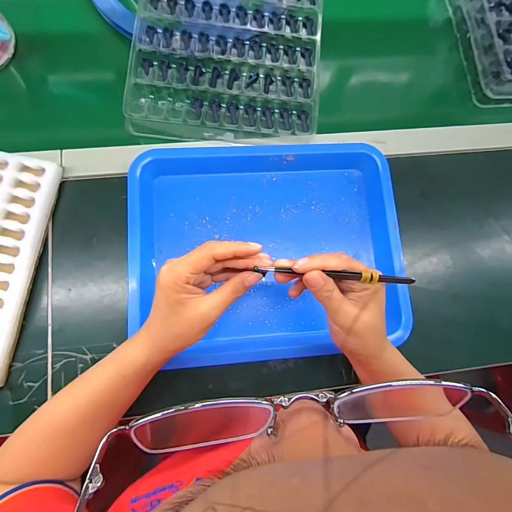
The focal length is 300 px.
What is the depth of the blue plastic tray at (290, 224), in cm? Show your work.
Opposite edges: (127, 255), (403, 255)
Real span ≈ 34.8 cm
Span in the image = 403 - 127 = 276 px
Depth = focal length * real span / span in the image = 300 * 34.8 / 276 = 37.8 cm
